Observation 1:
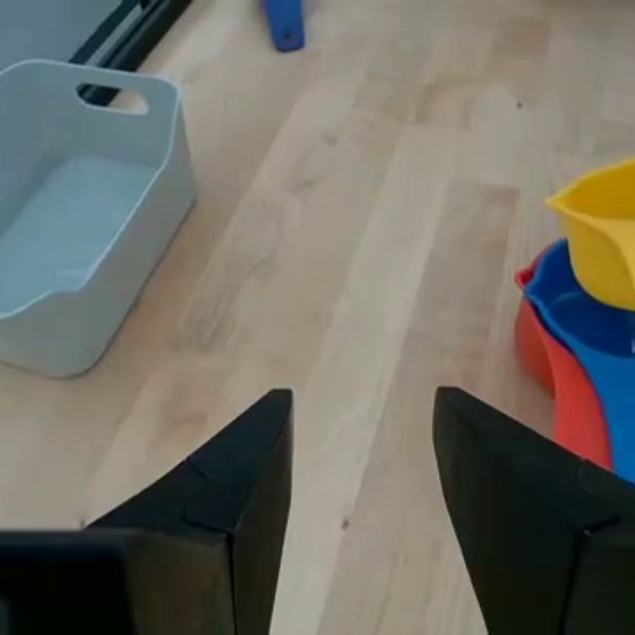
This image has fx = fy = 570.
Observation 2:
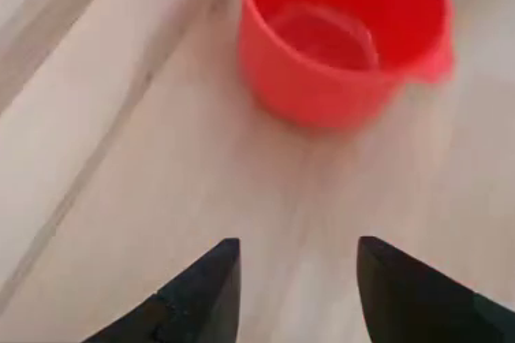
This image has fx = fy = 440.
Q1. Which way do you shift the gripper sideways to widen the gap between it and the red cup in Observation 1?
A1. left

